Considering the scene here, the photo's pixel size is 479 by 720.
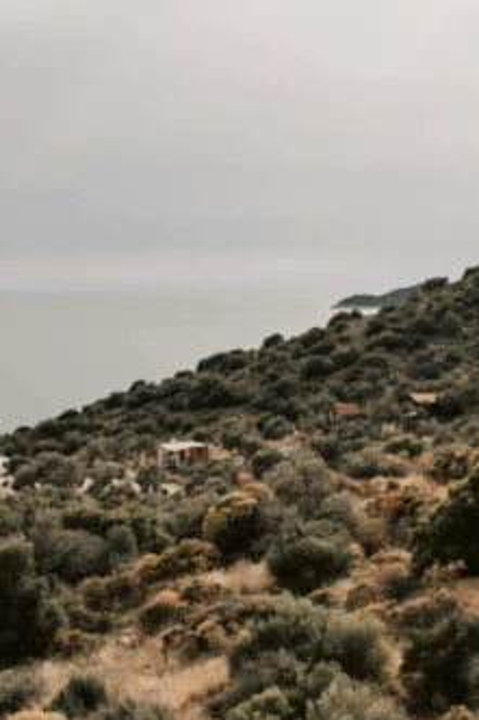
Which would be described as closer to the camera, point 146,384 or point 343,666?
point 343,666

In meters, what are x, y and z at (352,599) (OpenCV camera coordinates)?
(2.11, 4.59, 19.21)

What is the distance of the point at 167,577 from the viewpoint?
80.5ft

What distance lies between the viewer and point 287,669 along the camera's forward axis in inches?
582

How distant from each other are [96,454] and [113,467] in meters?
7.10

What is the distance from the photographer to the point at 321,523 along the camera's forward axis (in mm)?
23431

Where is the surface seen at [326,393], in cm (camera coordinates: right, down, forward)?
(419, 176, 5018)

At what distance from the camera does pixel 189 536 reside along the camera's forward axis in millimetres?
28139

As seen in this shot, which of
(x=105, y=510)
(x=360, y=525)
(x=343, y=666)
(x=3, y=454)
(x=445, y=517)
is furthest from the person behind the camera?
(x=3, y=454)

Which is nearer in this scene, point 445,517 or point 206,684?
point 206,684

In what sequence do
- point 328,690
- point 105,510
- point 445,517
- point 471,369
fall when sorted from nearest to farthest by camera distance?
1. point 328,690
2. point 445,517
3. point 105,510
4. point 471,369

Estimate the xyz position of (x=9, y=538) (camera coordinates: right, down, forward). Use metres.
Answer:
(-5.55, 4.36, 23.63)

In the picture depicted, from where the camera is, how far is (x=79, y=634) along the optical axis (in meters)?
21.7

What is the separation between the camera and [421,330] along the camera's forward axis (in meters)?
59.2

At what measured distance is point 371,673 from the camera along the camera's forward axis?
15394 mm

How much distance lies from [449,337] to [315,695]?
45.3 m

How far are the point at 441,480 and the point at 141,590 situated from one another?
8.67m

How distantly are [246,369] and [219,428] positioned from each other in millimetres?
13283

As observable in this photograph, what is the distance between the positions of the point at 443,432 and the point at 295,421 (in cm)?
1219

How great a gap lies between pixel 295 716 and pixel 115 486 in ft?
83.5

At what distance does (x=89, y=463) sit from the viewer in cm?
4753

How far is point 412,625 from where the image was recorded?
16.9m

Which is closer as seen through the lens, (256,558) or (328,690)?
(328,690)
